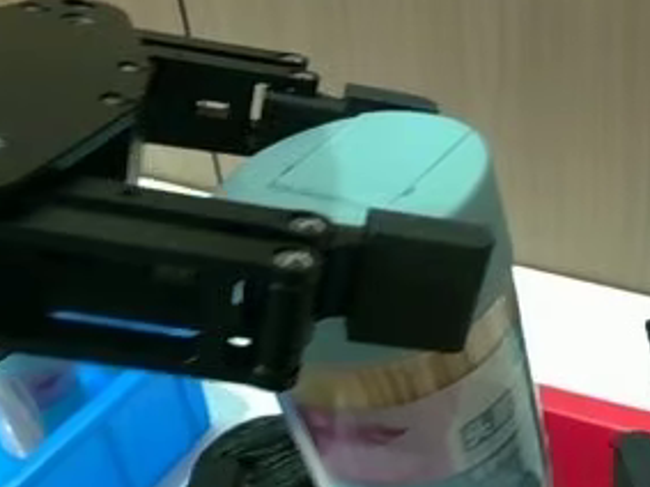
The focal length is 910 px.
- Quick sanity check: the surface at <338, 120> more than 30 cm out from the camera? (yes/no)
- no
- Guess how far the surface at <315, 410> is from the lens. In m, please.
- 0.153 m
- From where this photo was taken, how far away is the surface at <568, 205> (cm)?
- 53.9 cm
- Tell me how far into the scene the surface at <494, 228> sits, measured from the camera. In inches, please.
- 5.8 in
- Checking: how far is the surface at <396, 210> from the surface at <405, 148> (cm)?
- 2.0 cm
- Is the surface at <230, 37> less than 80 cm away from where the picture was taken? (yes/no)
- yes
